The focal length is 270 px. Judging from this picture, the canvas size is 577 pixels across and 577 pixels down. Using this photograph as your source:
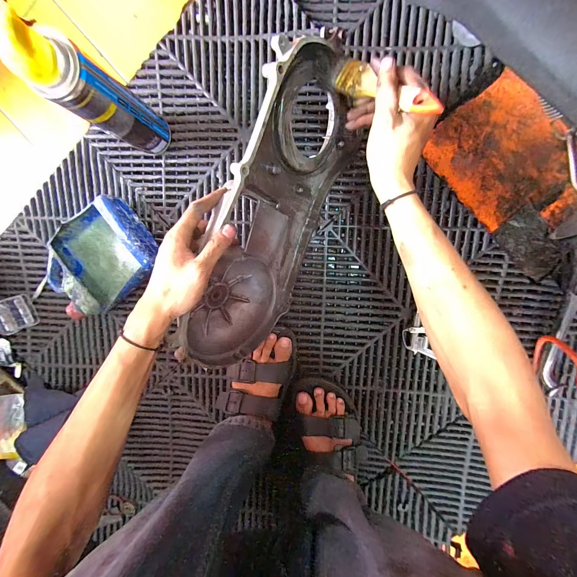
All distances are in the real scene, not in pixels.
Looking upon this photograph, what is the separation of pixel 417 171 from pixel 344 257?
6.98 inches

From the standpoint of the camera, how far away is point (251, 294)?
0.472 metres

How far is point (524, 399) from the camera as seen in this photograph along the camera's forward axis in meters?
0.233

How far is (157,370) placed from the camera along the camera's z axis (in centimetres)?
53.3

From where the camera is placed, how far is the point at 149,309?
0.295m

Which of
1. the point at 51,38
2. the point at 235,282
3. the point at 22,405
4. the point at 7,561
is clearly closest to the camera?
the point at 7,561

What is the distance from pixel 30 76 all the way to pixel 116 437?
368 mm

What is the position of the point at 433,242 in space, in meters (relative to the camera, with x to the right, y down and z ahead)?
(0.156, -0.050, 0.295)

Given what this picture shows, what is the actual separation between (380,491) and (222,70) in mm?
797

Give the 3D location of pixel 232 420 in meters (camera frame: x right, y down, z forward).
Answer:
(-0.087, 0.207, 0.428)

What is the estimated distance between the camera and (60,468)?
0.258 meters

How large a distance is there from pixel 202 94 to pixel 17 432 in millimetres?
702

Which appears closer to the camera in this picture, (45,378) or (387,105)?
(387,105)

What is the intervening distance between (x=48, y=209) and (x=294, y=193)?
46.4cm

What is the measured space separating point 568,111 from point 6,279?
82.3 cm

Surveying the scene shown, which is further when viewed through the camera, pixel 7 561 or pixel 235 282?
pixel 235 282

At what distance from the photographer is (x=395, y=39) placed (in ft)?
1.383

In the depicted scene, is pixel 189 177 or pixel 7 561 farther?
pixel 189 177

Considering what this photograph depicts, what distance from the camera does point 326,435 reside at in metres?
0.473

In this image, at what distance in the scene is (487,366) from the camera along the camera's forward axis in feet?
0.830

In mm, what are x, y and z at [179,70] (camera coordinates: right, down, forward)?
(-178, -356, 447)

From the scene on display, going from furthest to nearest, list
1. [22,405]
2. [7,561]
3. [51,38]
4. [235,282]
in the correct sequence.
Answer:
[22,405], [235,282], [51,38], [7,561]

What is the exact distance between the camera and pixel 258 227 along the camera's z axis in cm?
36.5
